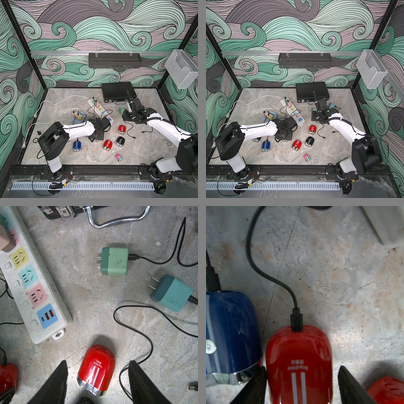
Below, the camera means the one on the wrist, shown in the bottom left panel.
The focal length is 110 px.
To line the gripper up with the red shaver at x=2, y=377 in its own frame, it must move 134 millimetres down.
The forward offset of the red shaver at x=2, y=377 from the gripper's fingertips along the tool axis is 73 millimetres.
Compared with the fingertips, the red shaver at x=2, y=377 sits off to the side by 189 millimetres to the left.
